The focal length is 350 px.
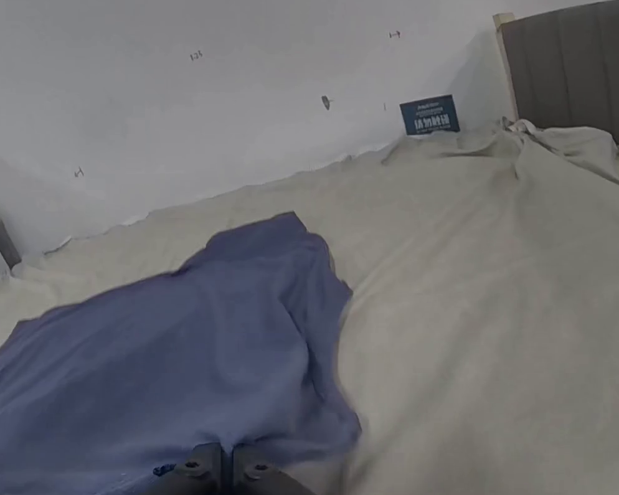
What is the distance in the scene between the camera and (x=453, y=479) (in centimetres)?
18.3

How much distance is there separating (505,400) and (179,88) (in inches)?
46.50

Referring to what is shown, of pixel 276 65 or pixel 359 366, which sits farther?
pixel 276 65

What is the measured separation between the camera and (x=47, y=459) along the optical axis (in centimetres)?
22.5

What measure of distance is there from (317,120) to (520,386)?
99.7cm

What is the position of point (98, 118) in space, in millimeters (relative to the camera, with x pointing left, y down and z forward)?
(736, -501, 1091)

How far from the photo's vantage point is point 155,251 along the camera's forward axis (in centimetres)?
70.7

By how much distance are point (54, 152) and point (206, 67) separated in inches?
28.58

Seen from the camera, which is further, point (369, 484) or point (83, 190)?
point (83, 190)

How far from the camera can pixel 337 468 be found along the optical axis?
20.9cm

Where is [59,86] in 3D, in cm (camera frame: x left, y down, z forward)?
(89.4, -65.8, 103.2)

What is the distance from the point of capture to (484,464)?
0.185m

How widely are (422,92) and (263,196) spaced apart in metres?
0.623

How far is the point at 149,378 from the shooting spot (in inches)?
11.84

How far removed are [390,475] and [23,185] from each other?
170.9cm

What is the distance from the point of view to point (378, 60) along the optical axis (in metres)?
0.994

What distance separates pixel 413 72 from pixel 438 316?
927 millimetres

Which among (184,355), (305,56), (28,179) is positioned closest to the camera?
(184,355)

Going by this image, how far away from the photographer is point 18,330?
51.7 cm

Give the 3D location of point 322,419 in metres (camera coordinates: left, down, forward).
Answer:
(-0.013, 0.119, 0.229)

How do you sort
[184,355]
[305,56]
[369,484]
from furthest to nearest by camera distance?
[305,56] > [184,355] > [369,484]

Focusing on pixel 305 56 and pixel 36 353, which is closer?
pixel 36 353

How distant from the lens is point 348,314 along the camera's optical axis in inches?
14.03
